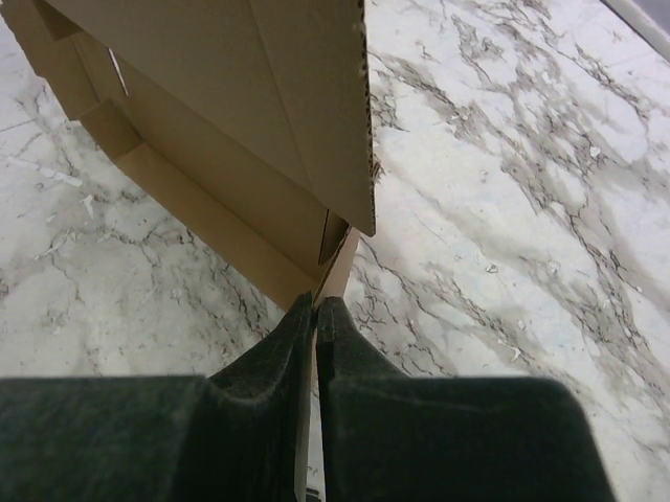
**Question:** How far from the camera would you say point (425, 135) is, in cm?
**Answer:** 33.4 cm.

**Question:** What depth does the camera see point (63, 264) at, in cm?
**Answer:** 26.9 cm.

**Question:** Please tell me the depth of point (618, 421) as seen from the camera. Measure in cm.
**Answer:** 24.5 cm.

**Question:** Between point (117, 87) and point (425, 135), how far is it, in cm?
**Answer:** 22.2 cm.

**Question:** From the camera, how far is point (576, 150), in cm?
**Answer:** 33.7 cm.

**Question:** Say the depth of point (652, 288). Measure in cm.
**Answer:** 28.5 cm.

**Question:** From where this photo was taken, how far away is point (117, 87), in cm?
**Answer:** 23.9 cm.

